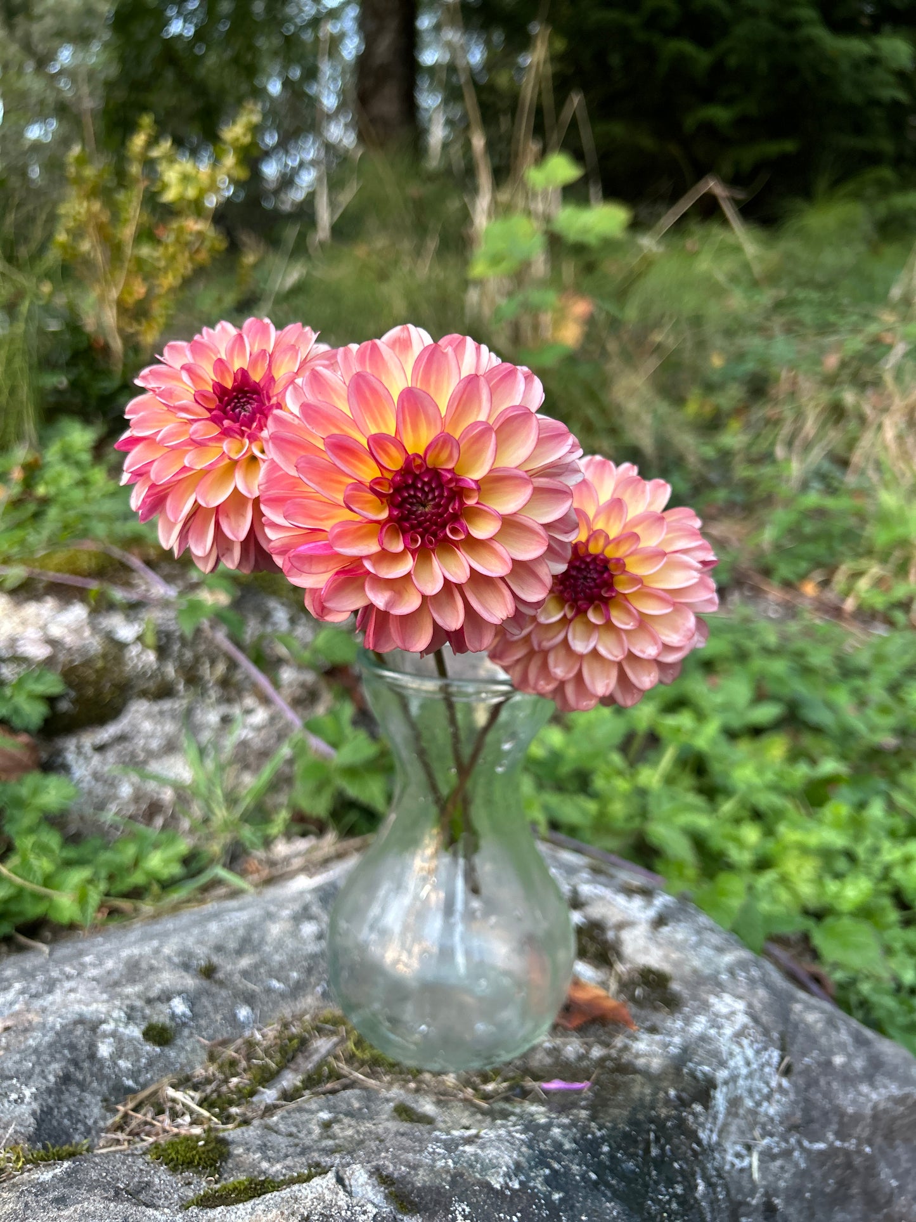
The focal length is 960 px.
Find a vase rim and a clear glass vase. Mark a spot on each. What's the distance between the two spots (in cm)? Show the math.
Vase rim: pixel (441, 685), depth ~ 33.2 cm
Clear glass vase: pixel (452, 877), depth ~ 37.6 cm
Gap in the image plane ~ 7.9 cm
Depth gap = 37.6 - 33.2 = 4.4 cm
Distance = sqrt(gap in the image plane**2 + depth gap**2) = sqrt(7.9**2 + 4.4**2) = 9.0 cm
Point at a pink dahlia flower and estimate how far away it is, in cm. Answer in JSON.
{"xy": [420, 490], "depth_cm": 25.9}
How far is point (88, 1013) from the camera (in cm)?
38.6
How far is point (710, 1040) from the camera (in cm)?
40.8
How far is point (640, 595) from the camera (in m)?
0.299
